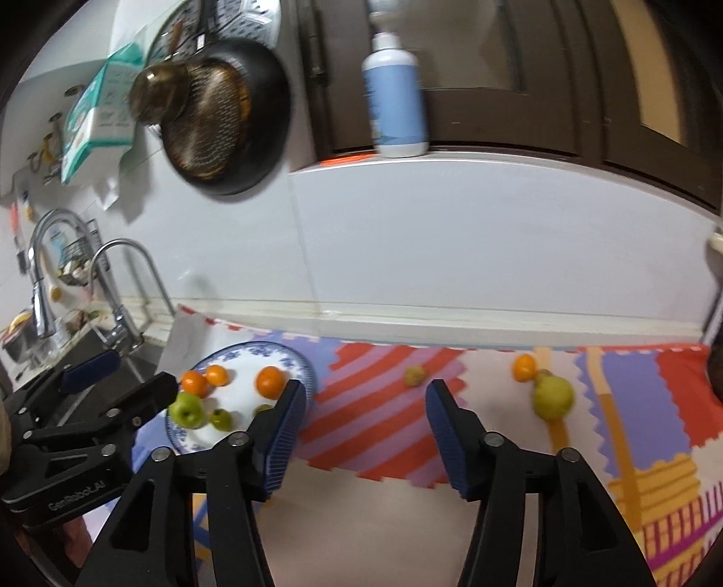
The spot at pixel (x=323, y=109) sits 30.2 cm from the camera.
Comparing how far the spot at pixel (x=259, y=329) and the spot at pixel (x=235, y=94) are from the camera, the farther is the spot at pixel (x=259, y=329).
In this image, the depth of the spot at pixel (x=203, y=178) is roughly 28.8 cm.
